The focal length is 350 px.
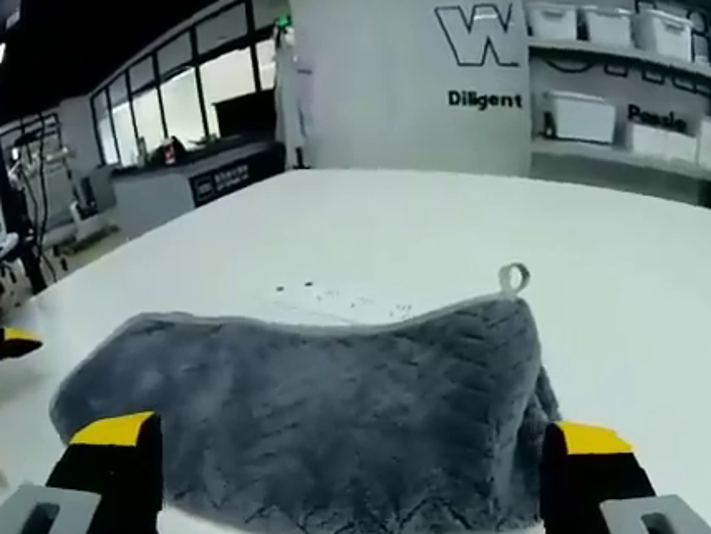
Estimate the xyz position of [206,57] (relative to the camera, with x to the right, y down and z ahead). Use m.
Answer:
(-1.787, -2.544, 3.389)

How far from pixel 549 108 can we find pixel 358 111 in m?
1.363

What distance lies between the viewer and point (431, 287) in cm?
36.7

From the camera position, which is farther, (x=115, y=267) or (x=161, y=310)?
(x=115, y=267)

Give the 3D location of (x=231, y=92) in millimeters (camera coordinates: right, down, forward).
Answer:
(-1417, -2015, 3474)

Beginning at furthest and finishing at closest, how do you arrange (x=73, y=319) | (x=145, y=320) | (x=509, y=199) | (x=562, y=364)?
(x=509, y=199)
(x=73, y=319)
(x=145, y=320)
(x=562, y=364)

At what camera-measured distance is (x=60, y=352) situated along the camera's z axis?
0.998 feet

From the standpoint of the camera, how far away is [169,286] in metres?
0.433

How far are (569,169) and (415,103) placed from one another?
116.1 cm

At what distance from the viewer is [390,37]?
209.0 centimetres

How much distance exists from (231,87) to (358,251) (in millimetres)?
3872

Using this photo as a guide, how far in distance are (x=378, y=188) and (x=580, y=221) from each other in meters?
0.437

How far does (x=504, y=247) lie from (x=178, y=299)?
42.7cm

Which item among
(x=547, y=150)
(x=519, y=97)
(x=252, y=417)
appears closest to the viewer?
(x=252, y=417)

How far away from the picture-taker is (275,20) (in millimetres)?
2857

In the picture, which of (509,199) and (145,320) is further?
(509,199)

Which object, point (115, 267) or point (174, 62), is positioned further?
point (174, 62)

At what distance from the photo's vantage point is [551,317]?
0.962 feet

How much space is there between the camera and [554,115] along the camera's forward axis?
1619mm

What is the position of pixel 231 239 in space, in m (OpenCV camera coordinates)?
(-0.211, -0.047, 0.568)

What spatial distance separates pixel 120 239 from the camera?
316.9cm

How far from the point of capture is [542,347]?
0.261 meters

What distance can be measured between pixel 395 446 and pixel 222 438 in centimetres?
10.6
